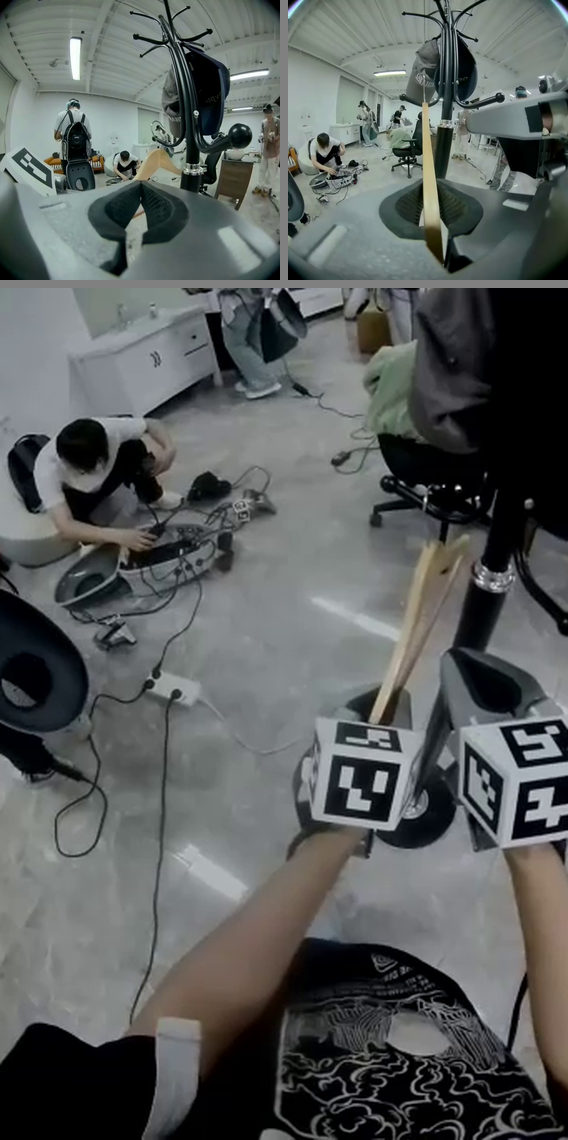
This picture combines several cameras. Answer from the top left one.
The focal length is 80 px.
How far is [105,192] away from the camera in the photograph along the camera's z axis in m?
0.07

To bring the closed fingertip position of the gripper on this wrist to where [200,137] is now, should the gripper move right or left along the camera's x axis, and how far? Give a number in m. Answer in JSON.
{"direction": "right", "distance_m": 0.125}

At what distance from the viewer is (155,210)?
2.86 inches

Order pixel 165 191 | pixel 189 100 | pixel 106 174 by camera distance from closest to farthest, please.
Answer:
pixel 165 191, pixel 189 100, pixel 106 174

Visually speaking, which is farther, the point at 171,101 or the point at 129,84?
the point at 129,84

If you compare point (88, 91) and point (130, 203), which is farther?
point (88, 91)

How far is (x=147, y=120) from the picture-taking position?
3975 mm

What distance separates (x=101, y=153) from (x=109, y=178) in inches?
42.85

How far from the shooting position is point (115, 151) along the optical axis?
2912 millimetres

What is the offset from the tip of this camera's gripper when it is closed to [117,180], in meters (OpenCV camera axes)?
(-0.516, 0.892, 1.692)

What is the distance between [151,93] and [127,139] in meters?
2.17

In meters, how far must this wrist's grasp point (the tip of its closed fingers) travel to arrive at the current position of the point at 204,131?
0.19

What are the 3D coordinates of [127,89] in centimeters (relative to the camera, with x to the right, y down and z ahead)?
(-47.7, -194.6, 287.1)

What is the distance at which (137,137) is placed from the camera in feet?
11.83

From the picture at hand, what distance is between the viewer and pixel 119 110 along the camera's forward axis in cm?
321.8

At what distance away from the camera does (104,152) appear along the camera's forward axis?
288.1 centimetres

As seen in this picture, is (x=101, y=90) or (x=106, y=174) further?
(x=101, y=90)

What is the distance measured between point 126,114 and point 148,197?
3.50 meters

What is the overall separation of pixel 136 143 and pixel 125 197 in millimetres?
3452

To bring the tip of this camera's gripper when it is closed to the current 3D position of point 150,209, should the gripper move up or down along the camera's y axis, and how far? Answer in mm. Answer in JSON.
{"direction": "down", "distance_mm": 29}

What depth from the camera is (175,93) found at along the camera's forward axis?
0.793ft

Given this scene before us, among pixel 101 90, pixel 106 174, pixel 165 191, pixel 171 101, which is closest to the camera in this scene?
pixel 165 191

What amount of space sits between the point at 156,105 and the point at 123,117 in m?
1.92

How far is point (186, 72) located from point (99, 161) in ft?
9.19

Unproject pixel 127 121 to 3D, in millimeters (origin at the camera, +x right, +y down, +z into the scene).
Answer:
(-515, -789, 3383)

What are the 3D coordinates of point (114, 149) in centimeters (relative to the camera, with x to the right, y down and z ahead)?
(-89.4, 34.5, 289.4)

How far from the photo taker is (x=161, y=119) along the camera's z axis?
4.45 meters
